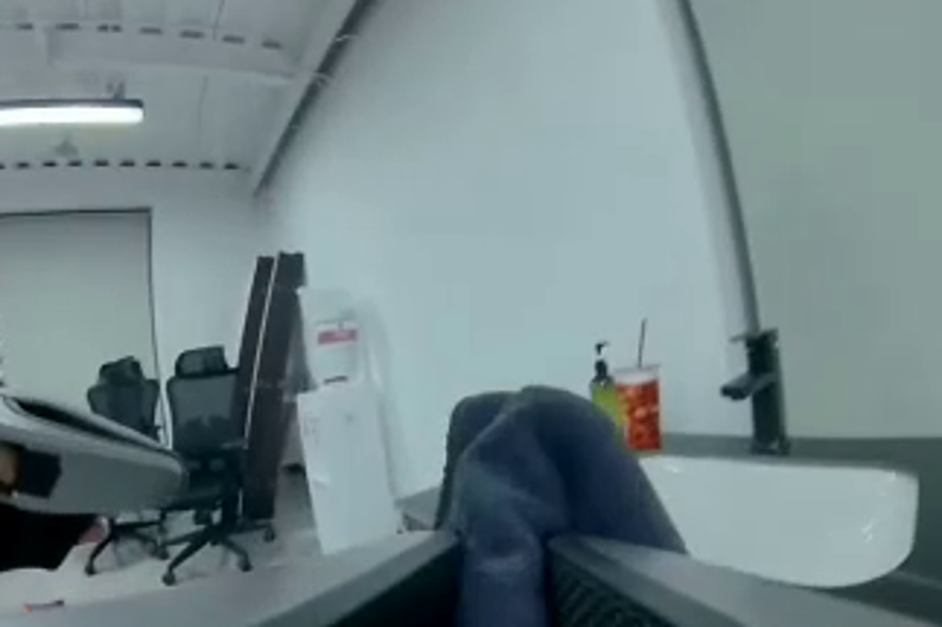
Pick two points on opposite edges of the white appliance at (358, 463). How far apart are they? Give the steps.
Physical size ≈ 34.7 cm
Edge pixels: (308, 473), (386, 458)
Apparent size = √((386 - 308)² + (473 - 458)²) = 79 px
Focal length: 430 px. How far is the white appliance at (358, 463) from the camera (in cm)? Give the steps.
Depth = focal length × physical size / apparent size = 430 × 34.7 / 79 = 188.9 cm
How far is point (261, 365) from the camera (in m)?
2.405
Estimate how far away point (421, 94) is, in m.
1.469
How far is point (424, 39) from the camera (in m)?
1.438
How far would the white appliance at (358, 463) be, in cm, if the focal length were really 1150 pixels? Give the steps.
Depth = focal length × physical size / apparent size = 1150 × 34.7 / 79 = 505.1 cm
